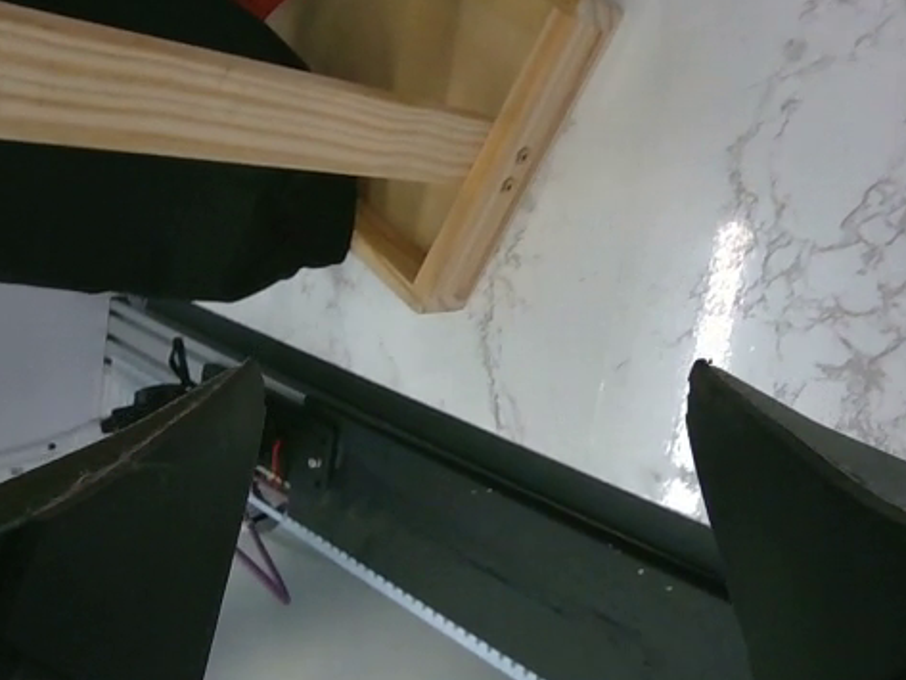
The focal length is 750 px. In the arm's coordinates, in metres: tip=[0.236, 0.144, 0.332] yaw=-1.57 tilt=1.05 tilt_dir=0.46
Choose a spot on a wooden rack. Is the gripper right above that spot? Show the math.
Wooden rack: pixel (451, 50)
Spot straight below the gripper: (840, 326)
Gap right in the image ≈ -0.261 m
Gap up in the image ≈ 0.201 m
Image right, in the arm's axes = (cos(yaw), sin(yaw)) = (cos(-1.57), sin(-1.57)) = (0.001, -1.000)
Image up, in the arm's axes = (-sin(yaw), cos(yaw)) = (1.000, 0.001)
Move = gap right * image right + gap up * image up = -0.261 * (0.001, -1.000) + 0.201 * (1.000, 0.001) = (0.201, 0.261) m
Goal = tip + move = (0.236, 0.144) + (0.201, 0.261) = (0.437, 0.405) m
Distance to move = sqrt(0.201^2 + 0.261^2) = 0.329 m
Lined up (within 0.02 m)? 0.329 >= 0.02, so no
